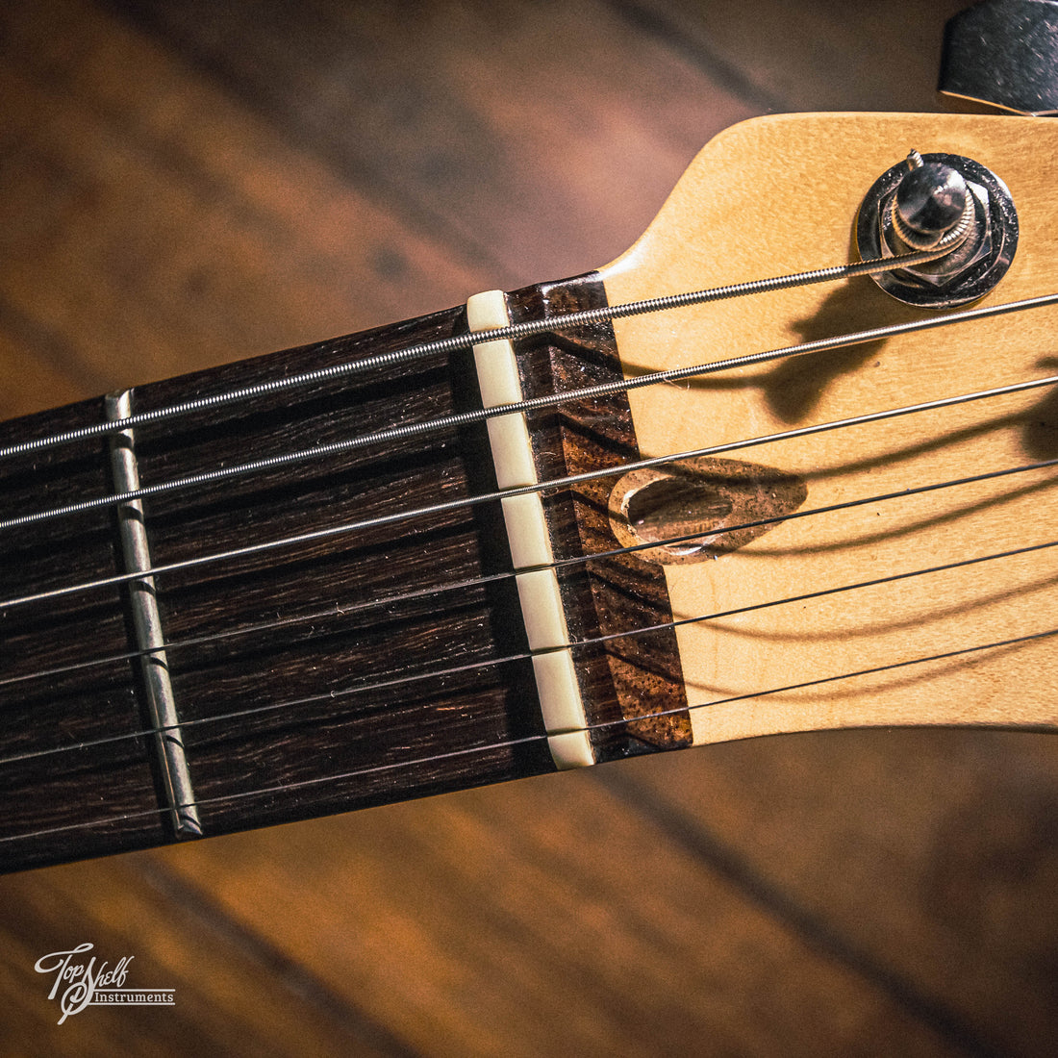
Query: What distance separates the chrome tuner hardware near (939, 224) from the camera in centimetres? Round it.
Result: About 9cm from the camera.
Query: How far off is the spot at pixel (474, 588) from whoever took this picture in centimetres? Round it.
Result: Around 11cm.
Query: So how far away from us is the spot at pixel (596, 29) in this picture in centimetres? Round it.
Result: Somewhere near 14cm.
